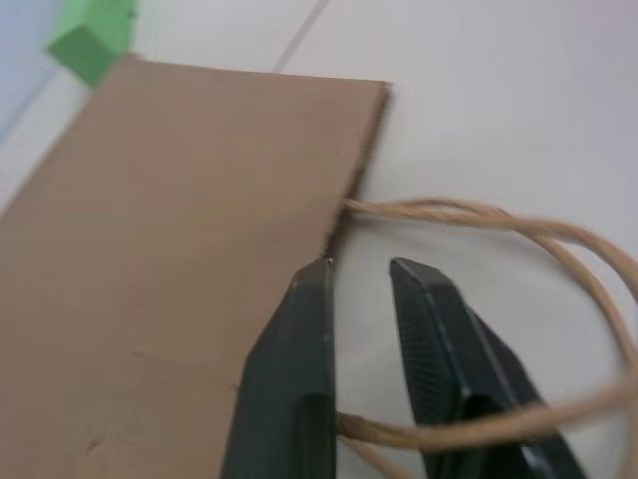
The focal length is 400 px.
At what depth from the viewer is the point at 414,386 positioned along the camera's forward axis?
75 mm

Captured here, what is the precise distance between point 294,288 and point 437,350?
2.9cm

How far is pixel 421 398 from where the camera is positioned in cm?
7.1

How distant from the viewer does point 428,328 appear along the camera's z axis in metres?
0.068

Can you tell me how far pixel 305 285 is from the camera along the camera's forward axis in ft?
0.252

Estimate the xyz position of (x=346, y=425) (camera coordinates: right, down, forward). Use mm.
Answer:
(6, 39, 84)

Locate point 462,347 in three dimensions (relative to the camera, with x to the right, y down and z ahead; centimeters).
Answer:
(2.4, 1.7, 6.4)

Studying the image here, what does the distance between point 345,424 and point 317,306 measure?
31 millimetres

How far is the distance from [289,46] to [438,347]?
19.1 centimetres

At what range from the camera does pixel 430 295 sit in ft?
0.236

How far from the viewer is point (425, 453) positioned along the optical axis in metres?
0.068

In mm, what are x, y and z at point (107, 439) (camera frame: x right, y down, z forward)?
(-66, 62, 122)

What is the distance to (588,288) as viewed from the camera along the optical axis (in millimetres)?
102

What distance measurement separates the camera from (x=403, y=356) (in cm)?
8.4

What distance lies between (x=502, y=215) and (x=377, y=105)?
5.9 centimetres

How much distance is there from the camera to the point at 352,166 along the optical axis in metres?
0.129
